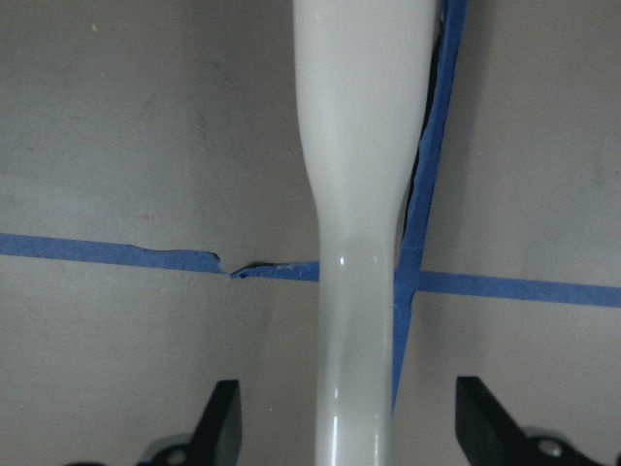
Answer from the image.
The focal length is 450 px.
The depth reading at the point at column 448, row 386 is 0.220 m.
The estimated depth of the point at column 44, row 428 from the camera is 0.230 m.
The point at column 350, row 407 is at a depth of 0.137 m.
